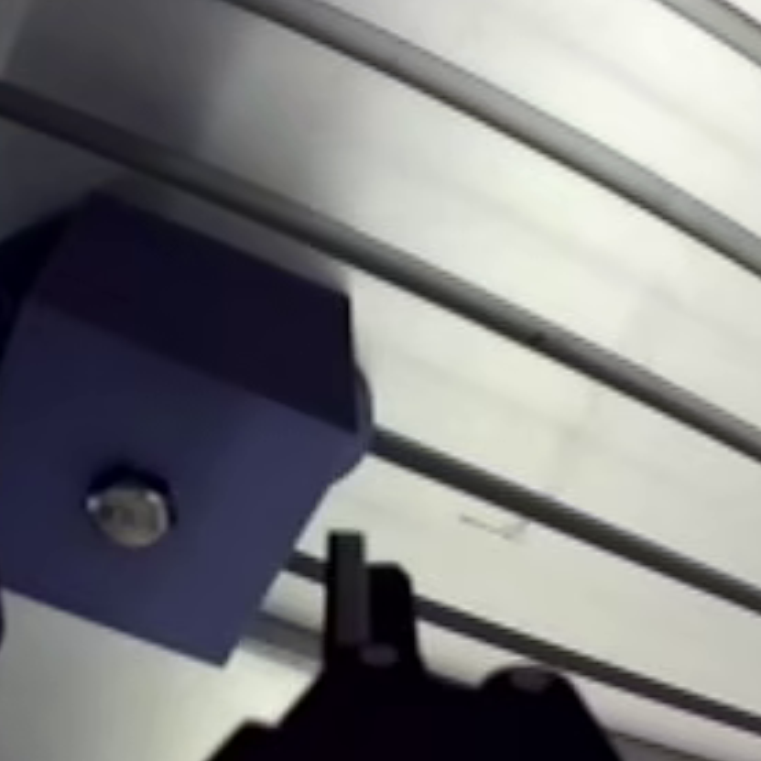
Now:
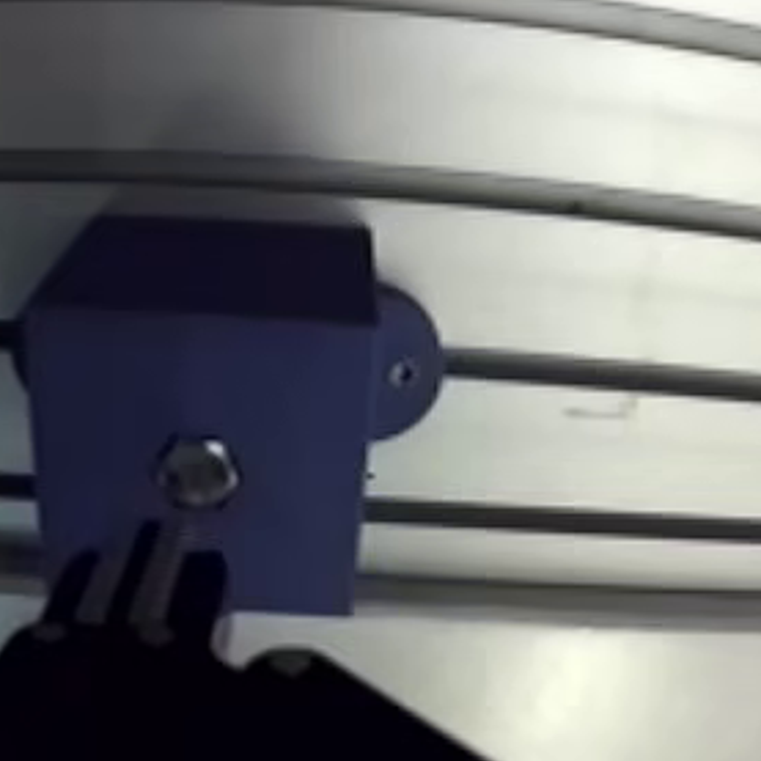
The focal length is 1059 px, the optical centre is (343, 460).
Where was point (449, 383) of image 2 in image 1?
[366, 459]
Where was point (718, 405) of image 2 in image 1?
[593, 551]
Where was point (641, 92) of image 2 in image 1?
[645, 263]
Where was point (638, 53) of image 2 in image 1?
[657, 229]
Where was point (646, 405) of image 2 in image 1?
[533, 532]
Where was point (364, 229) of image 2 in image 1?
[343, 297]
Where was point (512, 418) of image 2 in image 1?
[407, 505]
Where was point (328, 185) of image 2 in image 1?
[325, 241]
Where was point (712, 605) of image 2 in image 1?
hidden
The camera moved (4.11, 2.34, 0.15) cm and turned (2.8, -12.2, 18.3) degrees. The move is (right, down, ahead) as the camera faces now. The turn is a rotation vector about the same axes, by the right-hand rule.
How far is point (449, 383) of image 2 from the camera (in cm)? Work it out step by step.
In image 1: (366, 459)
Lens distortion: small
With the camera's turn undone = (366, 459) rotated by (-2.8, 12.2, -18.3) degrees = (599, 467)
Parallax in x = 599 - 449 = 150 px
Pixels from centre = 599 - 343 = 256 px
Depth = (focal length · move right - pixels from centre · move ahead) / parallax = (1059 · 4.11 - 256 · 0.15) / 150 = (4352.49 - 38.4) / 150 = 4314.09 / 150 = 28.8 cm
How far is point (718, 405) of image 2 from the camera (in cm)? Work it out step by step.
In image 1: (593, 551)
Lens distortion: too large to triangulate
Estimated depth ≈ 29.9 cm
